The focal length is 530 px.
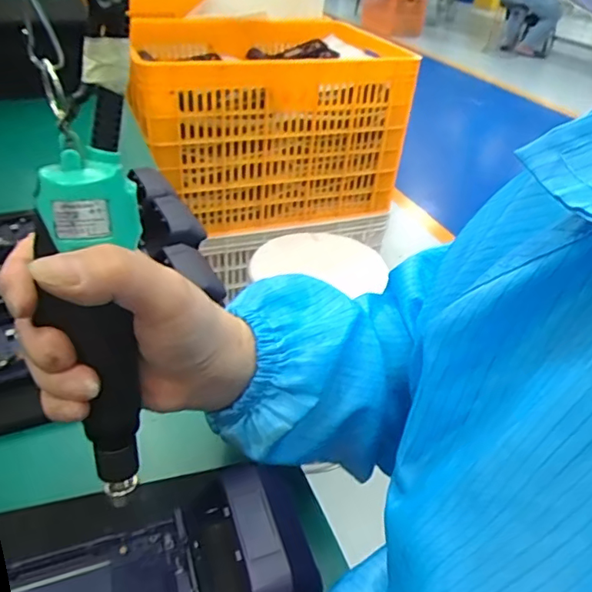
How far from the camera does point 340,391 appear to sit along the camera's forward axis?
0.32 meters

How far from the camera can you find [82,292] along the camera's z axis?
219 mm

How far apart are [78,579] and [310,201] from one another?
1124 millimetres

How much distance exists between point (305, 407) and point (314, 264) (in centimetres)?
99.6

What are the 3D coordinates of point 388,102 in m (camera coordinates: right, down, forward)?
(0.218, -0.456, 1.251)

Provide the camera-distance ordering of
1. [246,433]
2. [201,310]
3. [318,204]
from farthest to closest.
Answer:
[318,204] > [246,433] > [201,310]

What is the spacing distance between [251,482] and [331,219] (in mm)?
1130

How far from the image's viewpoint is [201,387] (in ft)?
0.93

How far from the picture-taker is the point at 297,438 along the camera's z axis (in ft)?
1.03

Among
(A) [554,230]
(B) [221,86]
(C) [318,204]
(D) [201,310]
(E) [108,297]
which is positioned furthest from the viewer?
(C) [318,204]

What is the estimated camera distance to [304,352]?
301 mm

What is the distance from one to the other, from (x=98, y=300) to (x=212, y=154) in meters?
1.01

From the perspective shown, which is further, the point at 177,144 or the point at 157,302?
the point at 177,144

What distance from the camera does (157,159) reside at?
114.2 centimetres

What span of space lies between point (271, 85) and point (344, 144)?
23.7cm

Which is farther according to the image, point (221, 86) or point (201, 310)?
point (221, 86)

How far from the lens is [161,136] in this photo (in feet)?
3.64

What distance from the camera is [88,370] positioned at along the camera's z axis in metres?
0.25

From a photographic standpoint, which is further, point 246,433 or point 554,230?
point 246,433

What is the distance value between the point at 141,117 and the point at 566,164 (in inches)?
40.01

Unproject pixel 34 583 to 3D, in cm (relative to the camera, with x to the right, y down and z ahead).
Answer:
(-14.4, 15.8, 29.2)

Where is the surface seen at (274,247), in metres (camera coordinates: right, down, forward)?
(-0.047, -0.107, 1.178)

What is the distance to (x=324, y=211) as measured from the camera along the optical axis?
1.37 m
